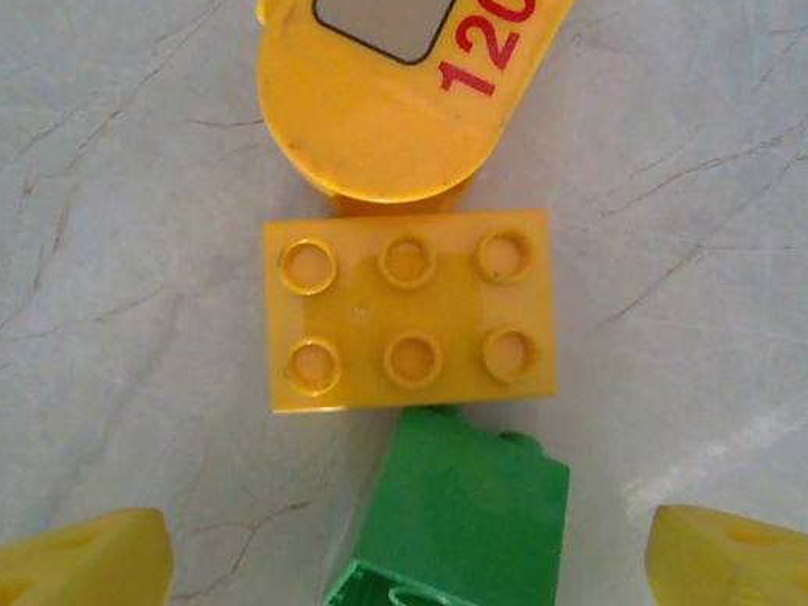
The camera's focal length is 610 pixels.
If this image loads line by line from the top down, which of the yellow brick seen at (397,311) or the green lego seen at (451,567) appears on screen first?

The yellow brick.

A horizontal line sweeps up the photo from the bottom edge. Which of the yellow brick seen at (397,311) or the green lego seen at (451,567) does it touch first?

The green lego.

